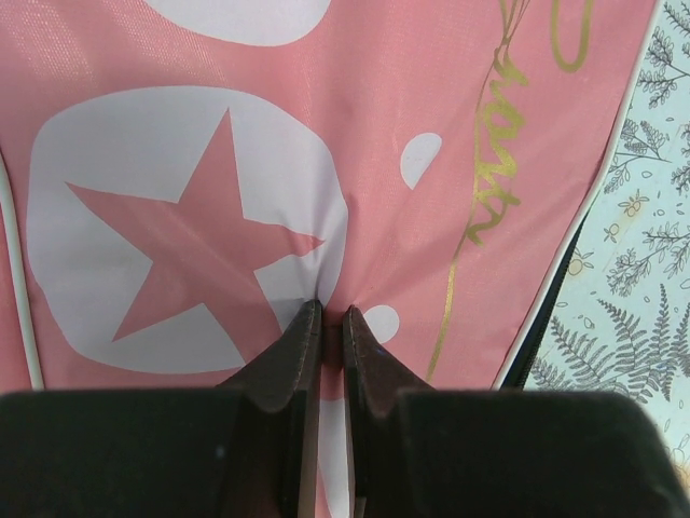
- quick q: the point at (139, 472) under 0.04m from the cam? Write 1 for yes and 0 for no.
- 1
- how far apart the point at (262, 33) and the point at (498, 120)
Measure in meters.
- 0.086m
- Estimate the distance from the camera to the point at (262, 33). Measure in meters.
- 0.125m
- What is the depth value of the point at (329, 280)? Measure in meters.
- 0.145m
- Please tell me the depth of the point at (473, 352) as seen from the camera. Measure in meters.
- 0.172m
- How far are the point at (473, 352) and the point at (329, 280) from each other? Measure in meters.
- 0.071m
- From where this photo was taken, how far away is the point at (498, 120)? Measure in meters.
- 0.152m
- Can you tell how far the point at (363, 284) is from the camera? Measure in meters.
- 0.148m
